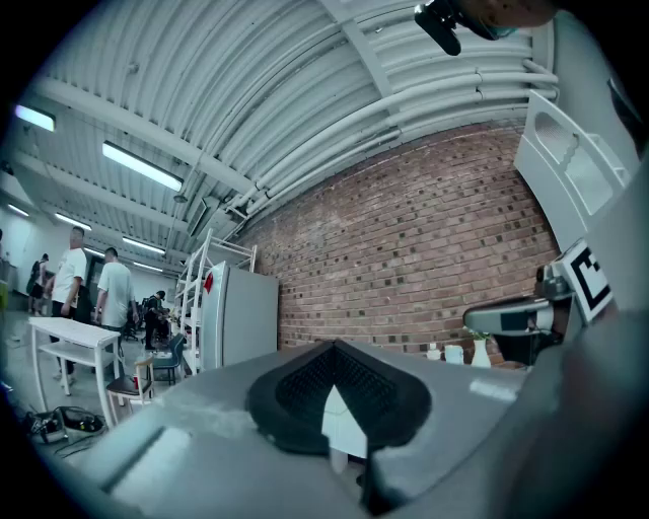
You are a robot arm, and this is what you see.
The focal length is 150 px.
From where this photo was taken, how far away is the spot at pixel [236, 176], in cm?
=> 167.8 centimeters
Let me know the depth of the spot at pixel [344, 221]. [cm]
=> 124.3 centimeters
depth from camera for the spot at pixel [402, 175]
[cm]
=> 103.4 centimeters
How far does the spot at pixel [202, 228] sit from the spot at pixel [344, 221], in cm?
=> 277.8 centimeters
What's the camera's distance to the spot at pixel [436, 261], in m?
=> 0.780 meters
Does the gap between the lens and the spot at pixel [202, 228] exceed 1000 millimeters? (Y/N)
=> Y
